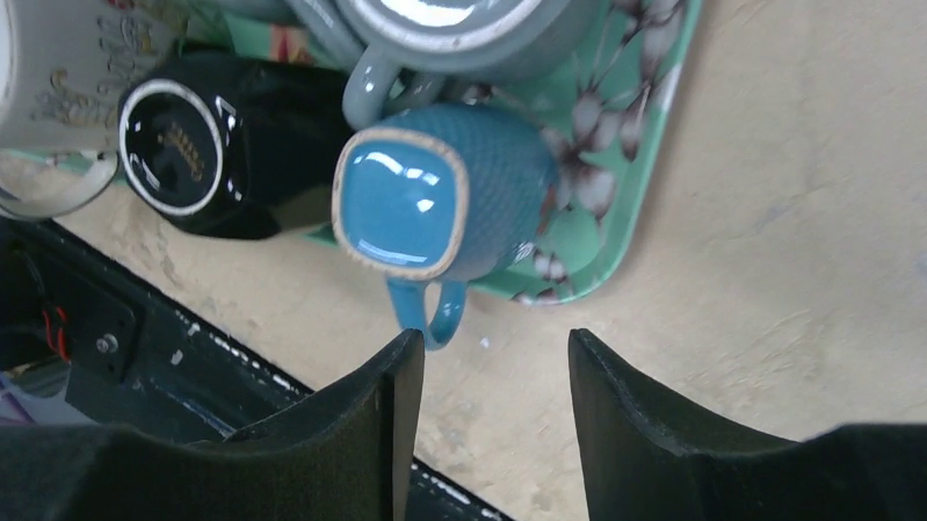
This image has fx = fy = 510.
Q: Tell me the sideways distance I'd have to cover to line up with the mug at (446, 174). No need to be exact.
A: For the mug at (446, 174): 16 mm to the left.
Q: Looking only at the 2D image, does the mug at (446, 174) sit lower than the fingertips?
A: No.
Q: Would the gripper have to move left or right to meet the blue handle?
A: Pretty sure it's left.
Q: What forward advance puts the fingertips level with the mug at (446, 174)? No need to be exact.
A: 50 mm or so.
